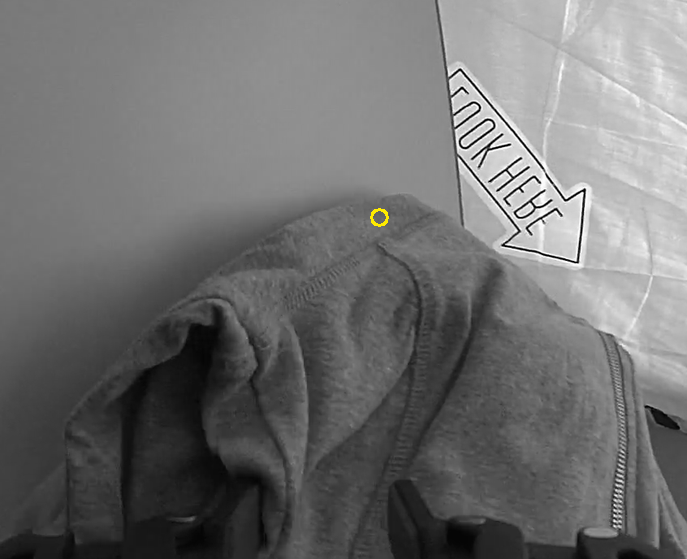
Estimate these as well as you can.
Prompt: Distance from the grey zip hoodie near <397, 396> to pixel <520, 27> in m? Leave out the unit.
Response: 0.258

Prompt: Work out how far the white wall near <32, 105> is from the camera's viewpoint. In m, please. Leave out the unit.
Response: 0.171

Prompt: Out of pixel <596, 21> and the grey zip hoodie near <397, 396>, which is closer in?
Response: grey zip hoodie near <397, 396>

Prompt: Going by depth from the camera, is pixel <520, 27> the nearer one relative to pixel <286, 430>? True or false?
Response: False

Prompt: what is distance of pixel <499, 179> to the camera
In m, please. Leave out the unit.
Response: 0.383

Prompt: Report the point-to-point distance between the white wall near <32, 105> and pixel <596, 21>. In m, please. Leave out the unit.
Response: 0.319

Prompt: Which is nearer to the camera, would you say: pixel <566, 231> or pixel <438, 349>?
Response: pixel <438, 349>

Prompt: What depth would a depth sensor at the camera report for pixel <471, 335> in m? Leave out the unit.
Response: 0.231

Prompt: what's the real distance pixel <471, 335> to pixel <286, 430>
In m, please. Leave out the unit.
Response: 0.112

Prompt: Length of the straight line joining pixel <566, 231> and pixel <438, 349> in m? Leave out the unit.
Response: 0.211

